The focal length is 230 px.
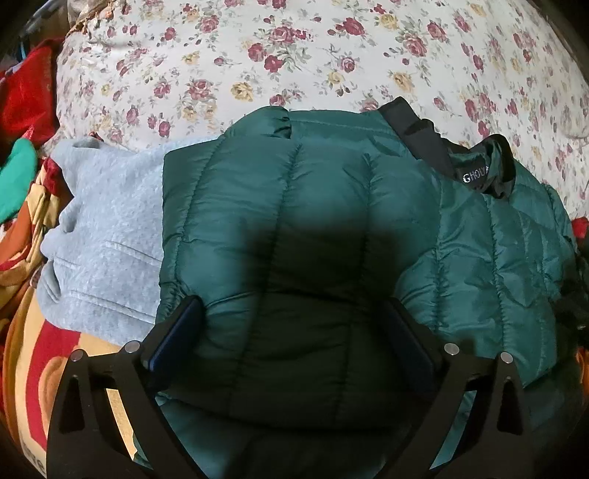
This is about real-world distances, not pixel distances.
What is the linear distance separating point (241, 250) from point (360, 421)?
96mm

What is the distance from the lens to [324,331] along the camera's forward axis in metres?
0.091

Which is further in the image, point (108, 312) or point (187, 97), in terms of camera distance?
point (187, 97)

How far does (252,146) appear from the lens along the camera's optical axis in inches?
5.18

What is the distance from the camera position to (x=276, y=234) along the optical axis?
10.5 cm

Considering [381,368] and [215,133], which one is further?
[215,133]

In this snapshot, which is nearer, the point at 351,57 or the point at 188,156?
the point at 188,156

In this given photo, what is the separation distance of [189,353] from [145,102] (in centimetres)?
30.1

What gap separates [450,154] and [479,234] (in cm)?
7.6

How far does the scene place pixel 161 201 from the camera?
0.163 m

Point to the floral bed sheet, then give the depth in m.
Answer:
[295, 55], 0.179 m

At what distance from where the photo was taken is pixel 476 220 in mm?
113

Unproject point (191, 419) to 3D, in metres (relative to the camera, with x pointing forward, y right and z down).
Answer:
(0.073, -0.046, 0.082)

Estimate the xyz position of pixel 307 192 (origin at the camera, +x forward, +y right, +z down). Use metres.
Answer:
(0.115, 0.008, -0.025)

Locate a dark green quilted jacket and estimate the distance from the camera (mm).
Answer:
(295,206), 111 mm

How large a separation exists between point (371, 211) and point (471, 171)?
0.126 metres

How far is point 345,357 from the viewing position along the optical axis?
0.087 m

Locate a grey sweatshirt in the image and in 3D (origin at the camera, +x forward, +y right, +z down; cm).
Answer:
[107,228], at (14.0, -15.1, -1.0)

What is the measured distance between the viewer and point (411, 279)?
3.87 inches

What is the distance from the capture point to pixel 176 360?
74 mm
